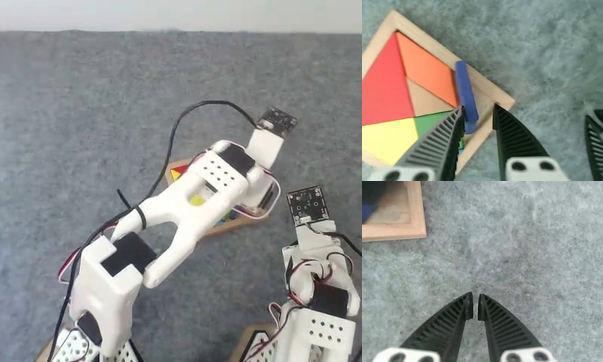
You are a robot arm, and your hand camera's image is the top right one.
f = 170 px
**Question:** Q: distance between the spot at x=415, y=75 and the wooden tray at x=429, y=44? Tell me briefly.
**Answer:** About 26 mm, straight-line.

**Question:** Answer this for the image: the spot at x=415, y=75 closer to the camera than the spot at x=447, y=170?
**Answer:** nope

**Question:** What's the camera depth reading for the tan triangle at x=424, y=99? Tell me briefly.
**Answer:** Looks like 135 mm.

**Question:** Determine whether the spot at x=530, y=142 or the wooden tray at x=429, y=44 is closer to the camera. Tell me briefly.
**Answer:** The spot at x=530, y=142 is closest.

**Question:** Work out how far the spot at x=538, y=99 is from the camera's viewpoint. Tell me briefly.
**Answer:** Approximately 149 mm.

